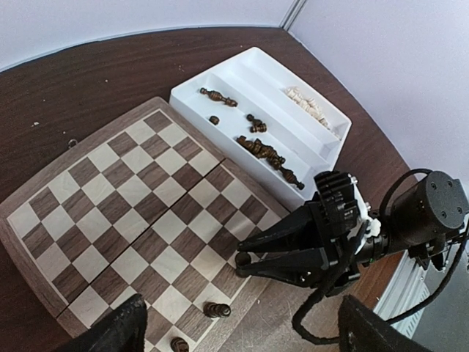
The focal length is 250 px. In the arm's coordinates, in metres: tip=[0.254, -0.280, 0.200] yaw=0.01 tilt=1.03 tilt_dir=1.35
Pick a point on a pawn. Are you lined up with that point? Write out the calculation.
Pawn: pixel (212, 309)
Where the gripper would land, going straight down: (185, 314)
Offset right in the picture ≈ 0.023 m
Offset up in the picture ≈ 0.006 m
Picture right, in the arm's axes = (cos(yaw), sin(yaw)) = (cos(0.01), sin(0.01)) = (1.000, 0.010)
Picture up, in the arm's axes = (-sin(yaw), cos(yaw)) = (-0.010, 1.000)
Move = offset right × picture right + offset up × picture up = 0.023 × (1.000, 0.010) + 0.006 × (-0.010, 1.000) = (0.023, 0.006) m
New position = tip + move = (0.254, -0.280) + (0.023, 0.006) = (0.277, -0.274) m
Distance to move = √(0.023² + 0.006²) = 0.024 m
Lined up (within 0.02 m)? 0.024 ≥ 0.02, so no
